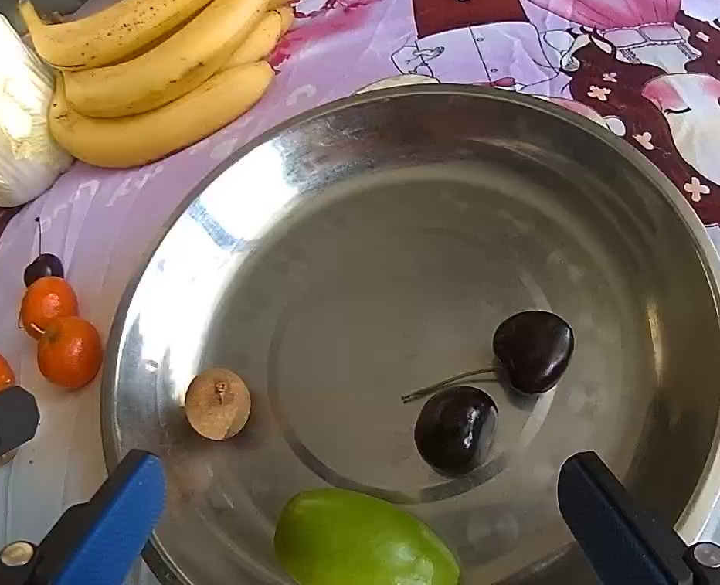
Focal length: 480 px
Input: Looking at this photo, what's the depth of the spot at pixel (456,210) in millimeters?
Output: 205 mm from the camera.
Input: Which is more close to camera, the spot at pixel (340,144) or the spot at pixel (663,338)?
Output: It looks like the spot at pixel (663,338) is nearer.
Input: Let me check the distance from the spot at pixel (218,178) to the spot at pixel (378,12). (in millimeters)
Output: That's roughly 212 mm.
